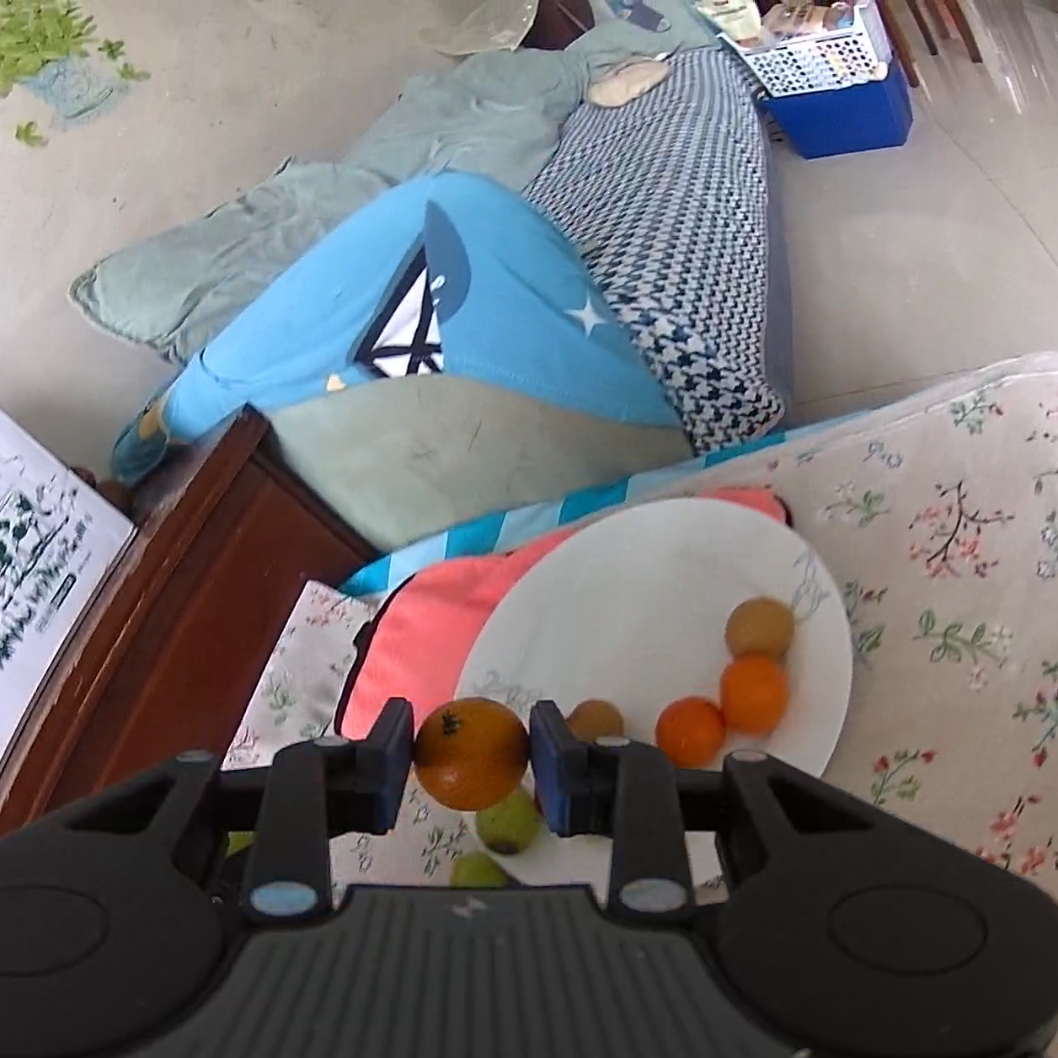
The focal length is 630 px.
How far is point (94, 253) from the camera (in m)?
0.760
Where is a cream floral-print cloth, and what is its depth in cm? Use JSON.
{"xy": [979, 519], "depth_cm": 21.5}
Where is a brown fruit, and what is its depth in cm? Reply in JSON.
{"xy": [595, 720], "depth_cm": 26.3}
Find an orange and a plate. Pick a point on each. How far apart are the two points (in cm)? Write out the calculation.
Orange: at (468, 755), depth ≈ 12.9 cm
Plate: at (623, 613), depth ≈ 31.7 cm
Offset across the image ≈ 8.2 cm
Depth offset = 31.7 − 12.9 = 18.8 cm
Distance = √(offset across the image² + depth offset²) = √(8.2² + 18.8²) = 20.5 cm
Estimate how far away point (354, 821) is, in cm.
9.7
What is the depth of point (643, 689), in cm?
28.6
